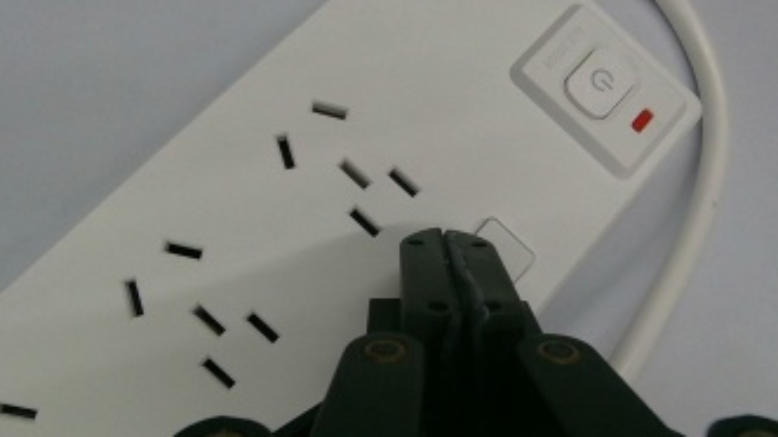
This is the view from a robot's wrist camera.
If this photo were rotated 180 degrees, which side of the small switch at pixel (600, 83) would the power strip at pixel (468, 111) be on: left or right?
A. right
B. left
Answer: A.
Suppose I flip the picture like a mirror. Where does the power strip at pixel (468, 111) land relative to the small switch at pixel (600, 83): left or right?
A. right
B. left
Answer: A.
